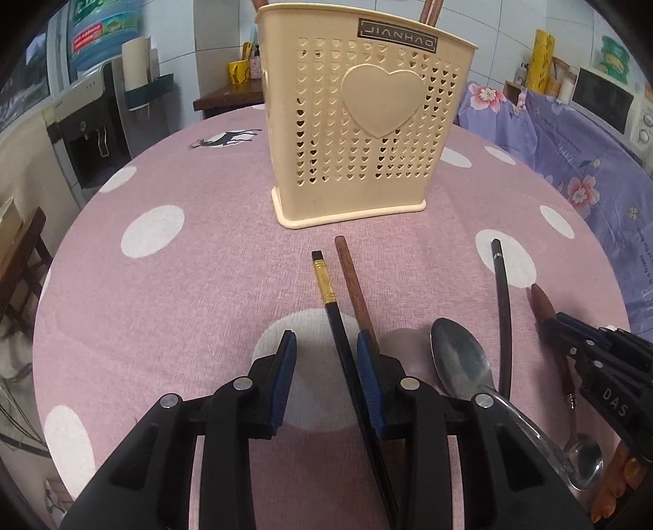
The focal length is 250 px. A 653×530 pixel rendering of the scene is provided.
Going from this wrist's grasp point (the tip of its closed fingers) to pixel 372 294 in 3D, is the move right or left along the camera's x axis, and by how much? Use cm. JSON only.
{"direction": "right", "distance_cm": 2.8}

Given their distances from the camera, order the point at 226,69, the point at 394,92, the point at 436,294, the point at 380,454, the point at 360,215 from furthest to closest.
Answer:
the point at 226,69
the point at 360,215
the point at 436,294
the point at 394,92
the point at 380,454

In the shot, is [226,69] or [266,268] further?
[226,69]

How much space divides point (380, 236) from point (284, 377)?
0.430 feet

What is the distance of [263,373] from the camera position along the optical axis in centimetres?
8.2

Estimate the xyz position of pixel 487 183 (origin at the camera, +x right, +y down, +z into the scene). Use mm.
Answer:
(213, -120, 267)

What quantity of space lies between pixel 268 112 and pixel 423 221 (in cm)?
15.0

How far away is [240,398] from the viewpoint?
0.219ft

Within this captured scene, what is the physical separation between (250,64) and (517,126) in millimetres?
1024

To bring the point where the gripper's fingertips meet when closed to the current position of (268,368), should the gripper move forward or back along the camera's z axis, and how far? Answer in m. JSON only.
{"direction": "back", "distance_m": 0.046}

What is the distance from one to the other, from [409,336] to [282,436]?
0.088 m

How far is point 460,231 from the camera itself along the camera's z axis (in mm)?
196

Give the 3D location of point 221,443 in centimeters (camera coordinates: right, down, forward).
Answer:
(-2.6, 4.2, 4.8)

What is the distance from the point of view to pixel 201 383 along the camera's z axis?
4.38 inches

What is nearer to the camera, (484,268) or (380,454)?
(380,454)

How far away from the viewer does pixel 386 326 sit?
0.139m

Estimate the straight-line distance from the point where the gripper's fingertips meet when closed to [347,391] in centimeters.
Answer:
3.0

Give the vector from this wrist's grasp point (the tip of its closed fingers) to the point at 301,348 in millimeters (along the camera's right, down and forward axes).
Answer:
(-13, 5, -2)

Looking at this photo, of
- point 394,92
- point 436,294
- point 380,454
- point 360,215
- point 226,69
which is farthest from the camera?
point 226,69

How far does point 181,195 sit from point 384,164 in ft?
0.647

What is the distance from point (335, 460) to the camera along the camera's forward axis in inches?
3.65

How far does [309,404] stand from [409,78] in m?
0.190

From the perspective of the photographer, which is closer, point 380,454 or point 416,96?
point 380,454

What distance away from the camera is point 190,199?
211mm

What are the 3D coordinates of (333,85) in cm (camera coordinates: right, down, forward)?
(0.3, -10.3, 10.8)

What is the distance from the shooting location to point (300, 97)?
4.33 inches

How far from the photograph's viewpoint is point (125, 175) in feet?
0.843
